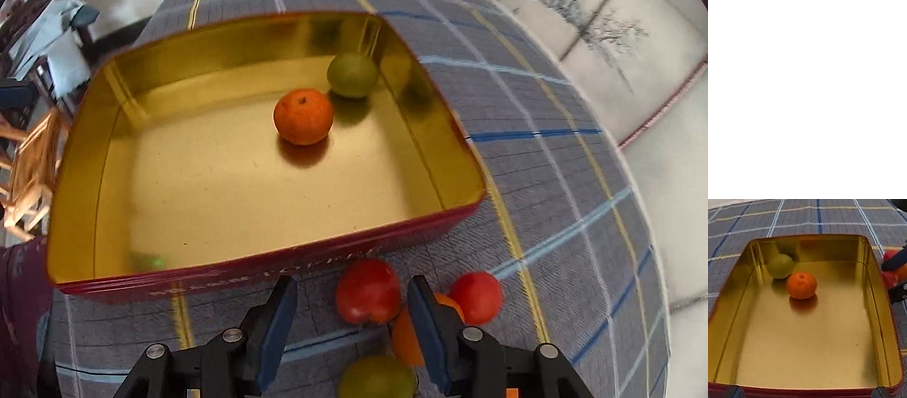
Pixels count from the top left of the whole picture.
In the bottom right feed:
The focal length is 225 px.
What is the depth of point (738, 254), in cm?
38.8
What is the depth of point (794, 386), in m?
0.215
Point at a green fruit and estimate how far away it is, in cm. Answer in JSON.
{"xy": [781, 266], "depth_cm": 30.2}
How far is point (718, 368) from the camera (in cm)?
22.9
